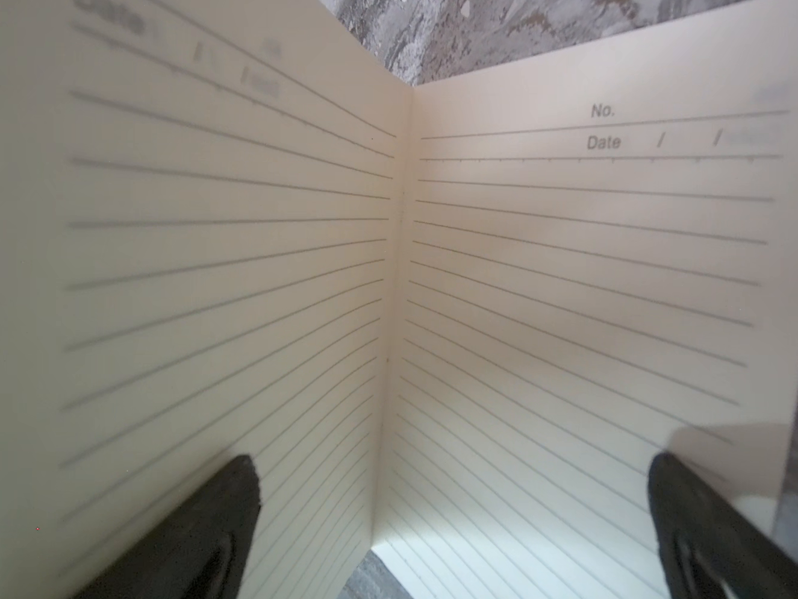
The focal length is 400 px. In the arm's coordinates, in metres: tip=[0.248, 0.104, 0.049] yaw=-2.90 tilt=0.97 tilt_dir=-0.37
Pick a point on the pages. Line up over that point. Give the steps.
Pages: pixel (560, 280)
Where the gripper would land: (555, 437)
Offset right in the image ≈ 0.003 m
Offset up in the image ≈ 0.042 m
Image right, in the arm's axes = (cos(yaw), sin(yaw)) = (cos(-2.90), sin(-2.90)) = (-0.971, -0.239)
Image up, in the arm's axes = (-sin(yaw), cos(yaw)) = (0.239, -0.971)
Move = offset right * image right + offset up * image up = 0.003 * (-0.971, -0.239) + 0.042 * (0.239, -0.971) = (0.007, -0.041) m
Target = tip + move = (0.248, 0.104) + (0.007, -0.041) = (0.255, 0.063) m
Distance to move = sqrt(0.007^2 + (-0.041)^2) = 0.042 m
Lined up to begin with (within 0.02 m)? 0.042 >= 0.02, so no
